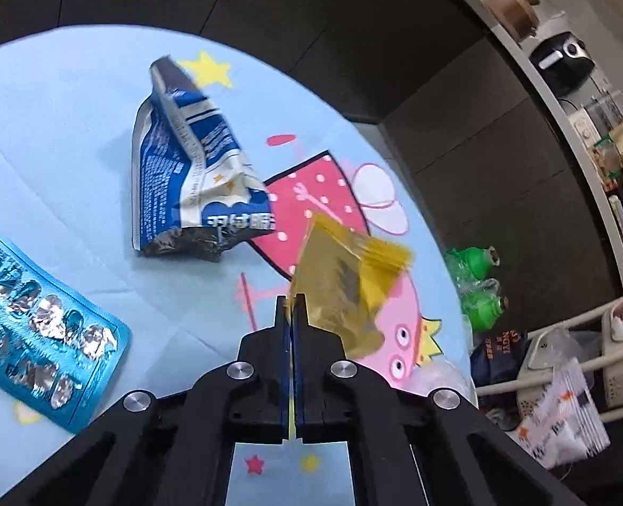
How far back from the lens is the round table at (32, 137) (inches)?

5.5 in.

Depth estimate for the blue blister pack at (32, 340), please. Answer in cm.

10.6 cm.

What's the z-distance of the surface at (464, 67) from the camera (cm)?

110.4 cm.

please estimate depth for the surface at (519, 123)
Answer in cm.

101.3 cm.

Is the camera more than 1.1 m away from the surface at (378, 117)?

Yes.

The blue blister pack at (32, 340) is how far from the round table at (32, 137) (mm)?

126 mm.

